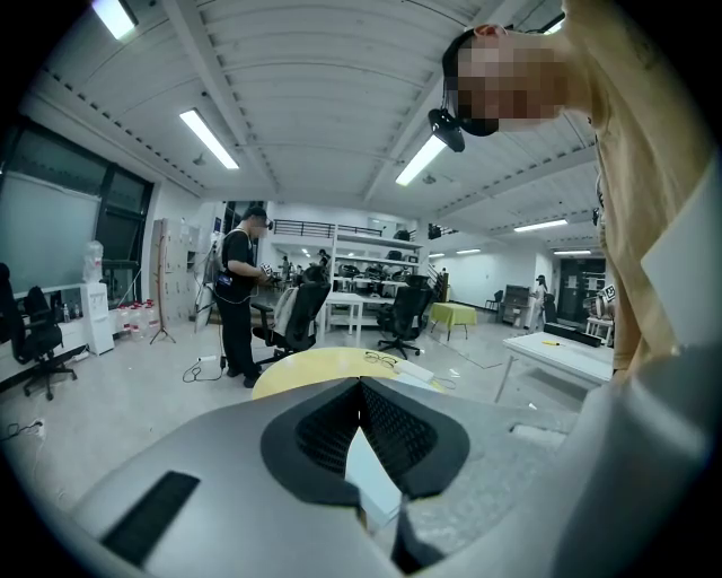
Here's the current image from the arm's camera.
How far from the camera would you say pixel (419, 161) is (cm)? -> It's about 176.1 cm away.
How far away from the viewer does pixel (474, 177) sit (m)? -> 2.295 m or so.
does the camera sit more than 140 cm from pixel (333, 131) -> yes
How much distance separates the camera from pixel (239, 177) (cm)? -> The depth is 265.7 cm.
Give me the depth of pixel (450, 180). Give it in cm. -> Its depth is about 244.2 cm.
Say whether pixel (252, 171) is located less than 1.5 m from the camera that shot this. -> no
